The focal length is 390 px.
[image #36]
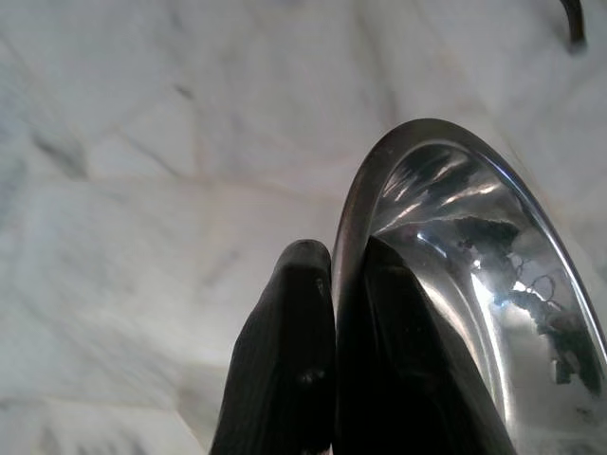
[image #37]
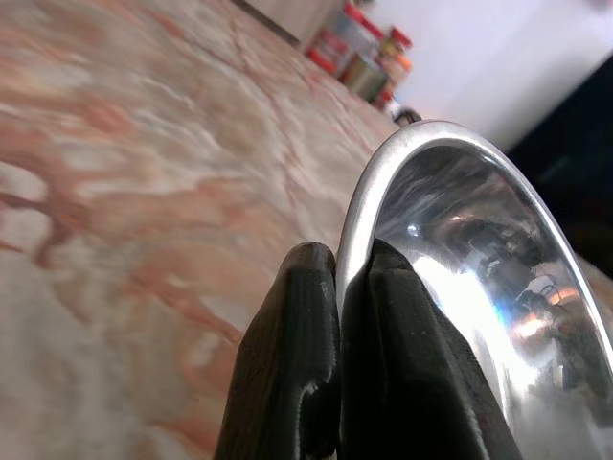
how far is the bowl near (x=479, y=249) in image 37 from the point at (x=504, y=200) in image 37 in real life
1.0 inches

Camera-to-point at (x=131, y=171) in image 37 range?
10.6 inches

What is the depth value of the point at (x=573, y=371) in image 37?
6.7 inches

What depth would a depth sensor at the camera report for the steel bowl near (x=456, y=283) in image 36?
7.0 inches

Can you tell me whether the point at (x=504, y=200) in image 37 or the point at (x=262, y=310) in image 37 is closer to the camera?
The point at (x=262, y=310) in image 37

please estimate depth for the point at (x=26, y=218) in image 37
7.7 inches

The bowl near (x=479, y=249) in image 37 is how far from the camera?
7.0 inches

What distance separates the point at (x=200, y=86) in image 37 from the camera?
17.0 inches

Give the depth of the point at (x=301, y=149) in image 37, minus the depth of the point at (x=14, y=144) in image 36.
-10.4 inches

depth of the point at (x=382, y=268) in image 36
2.9 inches

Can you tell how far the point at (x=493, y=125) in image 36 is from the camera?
28.7 inches

